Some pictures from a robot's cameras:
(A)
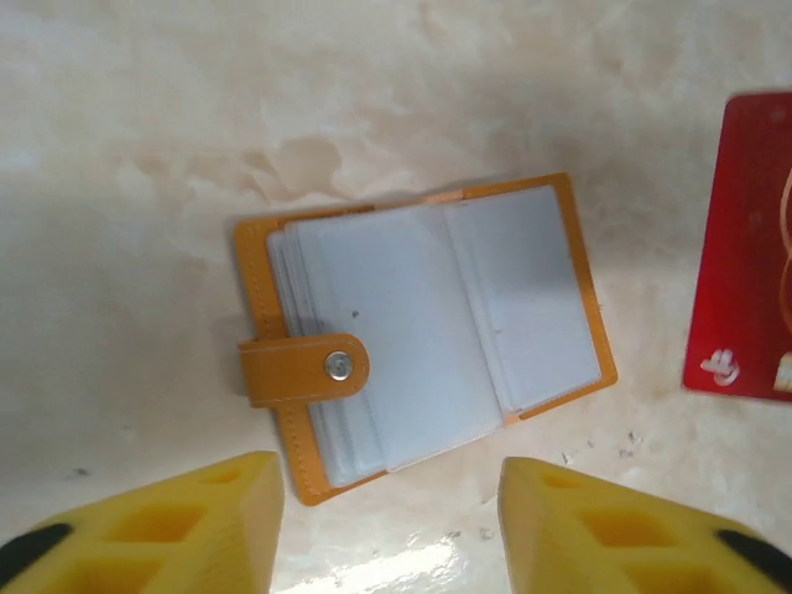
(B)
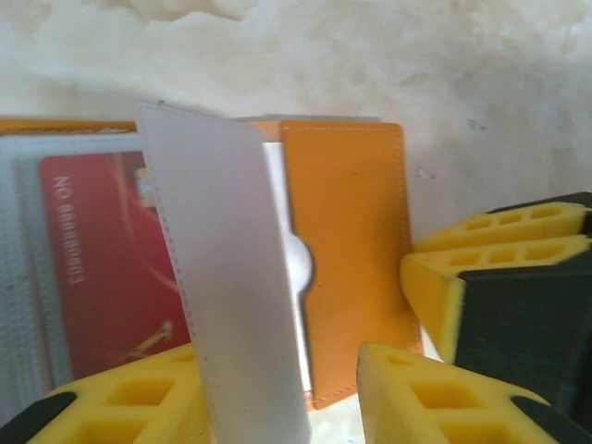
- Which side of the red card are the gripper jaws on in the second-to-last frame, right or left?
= left
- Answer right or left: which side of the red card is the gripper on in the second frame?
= right
